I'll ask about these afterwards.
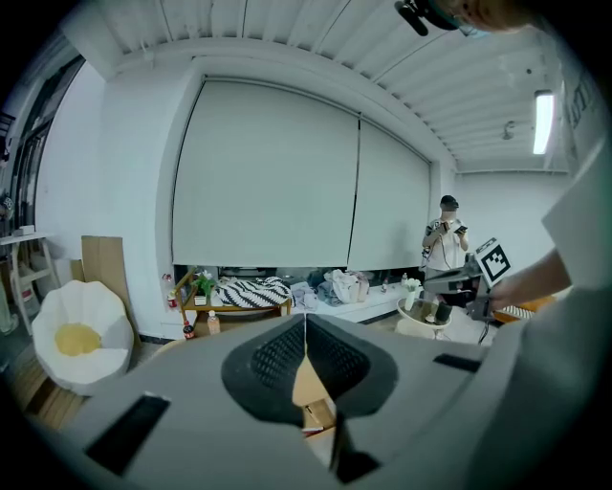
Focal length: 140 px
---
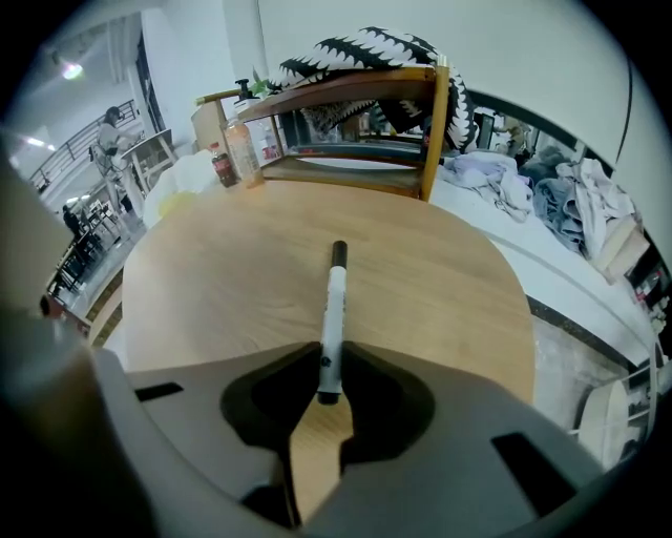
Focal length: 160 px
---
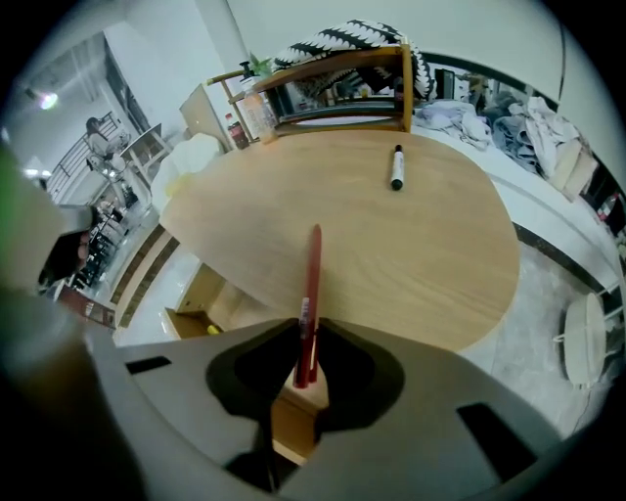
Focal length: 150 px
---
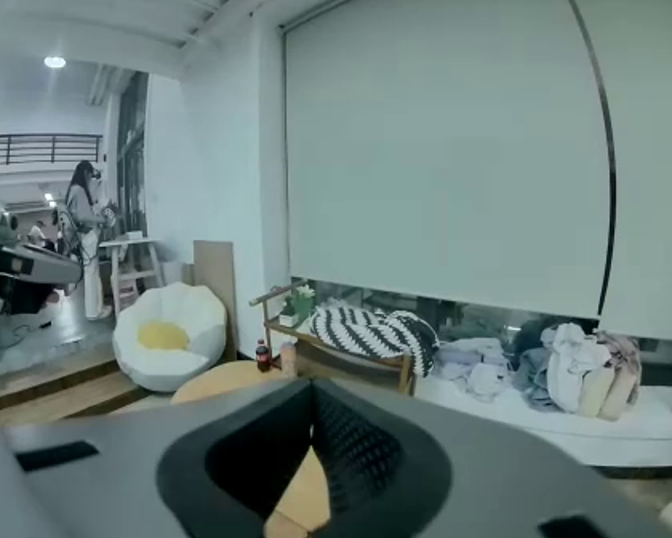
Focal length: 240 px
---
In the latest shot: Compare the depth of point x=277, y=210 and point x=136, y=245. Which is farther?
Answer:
point x=136, y=245
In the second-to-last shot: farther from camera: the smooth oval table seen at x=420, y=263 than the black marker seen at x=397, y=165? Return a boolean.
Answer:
false
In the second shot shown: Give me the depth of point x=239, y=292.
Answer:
0.17 metres
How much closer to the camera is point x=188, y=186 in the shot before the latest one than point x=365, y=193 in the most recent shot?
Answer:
0.77 metres
